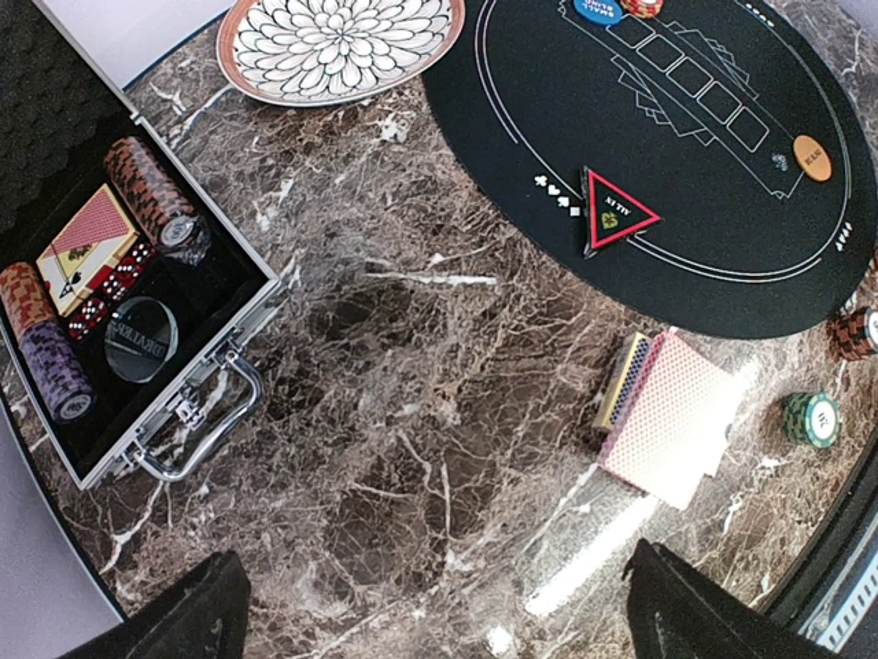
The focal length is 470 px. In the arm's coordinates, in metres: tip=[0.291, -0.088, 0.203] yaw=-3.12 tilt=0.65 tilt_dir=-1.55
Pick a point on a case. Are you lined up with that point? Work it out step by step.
Case: at (65, 116)
Where the gripper would land if lowered straight down: (436, 492)
Error right in the image ~ -0.270 m
Error up in the image ~ 0.249 m
Image right, in the arm's axes = (cos(yaw), sin(yaw)) = (cos(-3.12), sin(-3.12)) = (-1.000, -0.022)
Image up, in the arm's axes = (-sin(yaw), cos(yaw)) = (0.022, -1.000)
Move = error right * image right + error up * image up = -0.270 * (-1.000, -0.022) + 0.249 * (0.022, -1.000) = (0.275, -0.243) m
New position = tip + move = (0.291, -0.088) + (0.275, -0.243) = (0.566, -0.331) m
Distance to move = sqrt(0.275**2 + (-0.243)**2) = 0.367 m
Lined up (within 0.02 m)? 0.367 >= 0.02, so no
